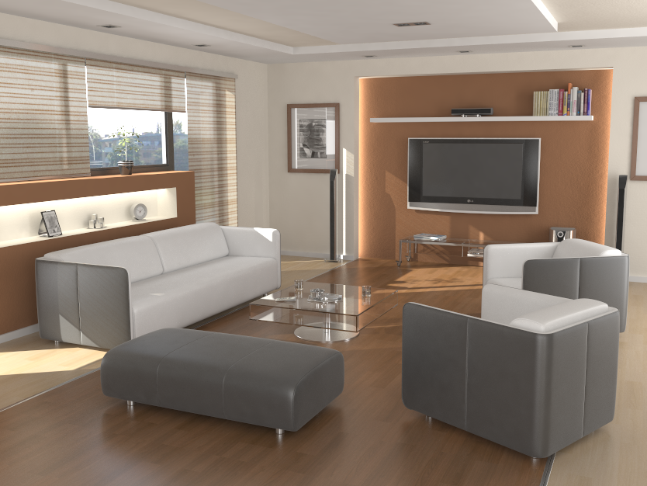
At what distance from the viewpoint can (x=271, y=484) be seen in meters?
3.17

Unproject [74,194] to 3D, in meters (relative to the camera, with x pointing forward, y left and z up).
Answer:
(5.97, 2.14, 0.42)

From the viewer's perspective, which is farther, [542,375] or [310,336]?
[310,336]

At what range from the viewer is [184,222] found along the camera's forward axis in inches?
292

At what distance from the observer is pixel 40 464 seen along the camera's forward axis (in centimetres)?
339

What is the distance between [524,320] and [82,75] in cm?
453

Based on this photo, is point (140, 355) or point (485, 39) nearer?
point (140, 355)

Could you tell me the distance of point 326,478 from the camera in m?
3.22

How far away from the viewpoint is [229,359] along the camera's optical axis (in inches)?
151

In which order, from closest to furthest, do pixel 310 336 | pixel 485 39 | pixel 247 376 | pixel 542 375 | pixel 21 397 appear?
pixel 542 375 < pixel 247 376 < pixel 21 397 < pixel 310 336 < pixel 485 39

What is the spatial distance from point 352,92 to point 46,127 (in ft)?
12.9

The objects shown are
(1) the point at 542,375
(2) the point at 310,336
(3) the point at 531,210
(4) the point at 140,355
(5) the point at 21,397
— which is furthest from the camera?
(3) the point at 531,210

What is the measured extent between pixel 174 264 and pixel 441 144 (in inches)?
146

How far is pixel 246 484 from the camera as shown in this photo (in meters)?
3.17

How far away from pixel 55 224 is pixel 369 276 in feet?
11.2

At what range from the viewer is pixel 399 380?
14.7ft

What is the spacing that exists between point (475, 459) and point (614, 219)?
4.92 metres

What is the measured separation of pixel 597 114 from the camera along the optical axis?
298 inches

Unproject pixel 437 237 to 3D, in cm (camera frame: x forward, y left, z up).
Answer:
(818, -137, 6)

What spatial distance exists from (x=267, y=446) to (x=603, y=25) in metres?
4.98

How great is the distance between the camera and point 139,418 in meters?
3.93

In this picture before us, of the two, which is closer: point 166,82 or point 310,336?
point 310,336

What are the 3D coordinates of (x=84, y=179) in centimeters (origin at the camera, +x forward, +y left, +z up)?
(607, 208, 55)
